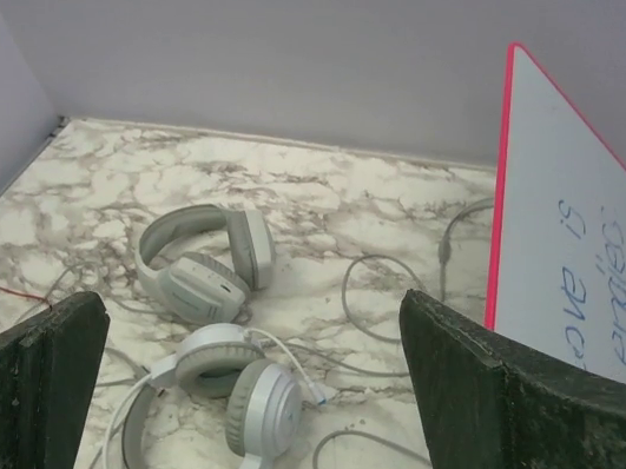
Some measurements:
Input: Looking at this photo's reflection in a mirror, which side of the picture is the pink-framed whiteboard @ column 575, row 305 on, left or right?
Output: left
Input: The white headset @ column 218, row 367 sits toward which compass direction, east or west, if this photo was taken with the camera level and looking north?
Output: west
